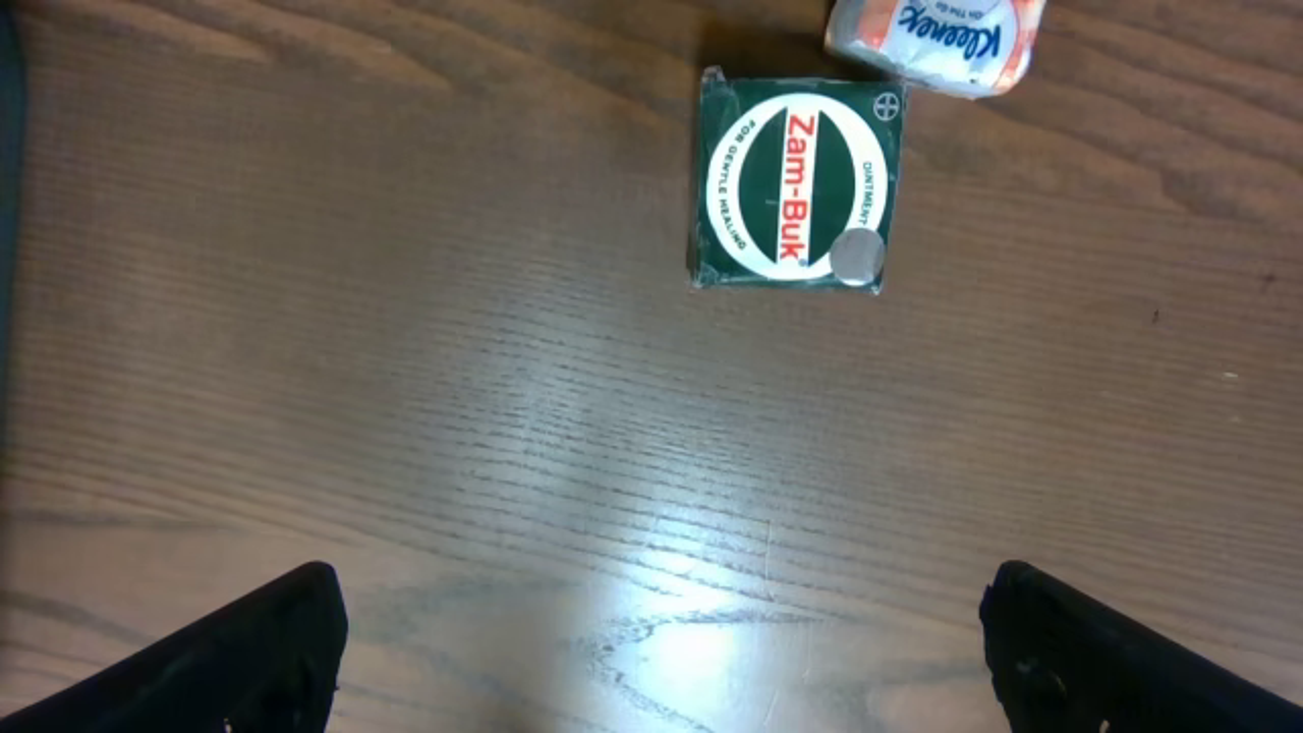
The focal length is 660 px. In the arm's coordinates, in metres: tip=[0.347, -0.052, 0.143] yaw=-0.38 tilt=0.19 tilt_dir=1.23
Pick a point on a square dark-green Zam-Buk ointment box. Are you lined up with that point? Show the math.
Square dark-green Zam-Buk ointment box: at (792, 184)
Spot straight below the gripper: (657, 352)
Error right in the picture ≈ 0.041 m
Error up in the picture ≈ 0.059 m
Picture right, in the arm's axes = (cos(yaw), sin(yaw)) = (cos(-0.38), sin(-0.38)) = (0.929, -0.371)
Picture up, in the arm's axes = (-sin(yaw), cos(yaw)) = (0.371, 0.929)
Move = error right × picture right + error up × picture up = 0.041 × (0.929, -0.371) + 0.059 × (0.371, 0.929) = (0.060, 0.040) m
Target = tip + move = (0.347, -0.052) + (0.060, 0.040) = (0.407, -0.012) m
Distance to move = √(0.060² + 0.040²) = 0.072 m
Lined up (within 0.02 m)? 0.072 ≥ 0.02, so no
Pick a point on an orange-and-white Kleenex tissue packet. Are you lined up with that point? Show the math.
Orange-and-white Kleenex tissue packet: at (927, 41)
Spot straight below the gripper: (657, 352)
Error right in the picture ≈ 0.076 m
Error up in the picture ≈ 0.099 m
Picture right, in the arm's axes = (cos(yaw), sin(yaw)) = (cos(-0.38), sin(-0.38)) = (0.929, -0.371)
Picture up, in the arm's axes = (-sin(yaw), cos(yaw)) = (0.371, 0.929)
Move = error right × picture right + error up × picture up = 0.076 × (0.929, -0.371) + 0.099 × (0.371, 0.929) = (0.107, 0.064) m
Target = tip + move = (0.347, -0.052) + (0.107, 0.064) = (0.454, 0.012) m
Distance to move = √(0.107² + 0.064²) = 0.125 m
Lined up (within 0.02 m)? 0.125 ≥ 0.02, so no
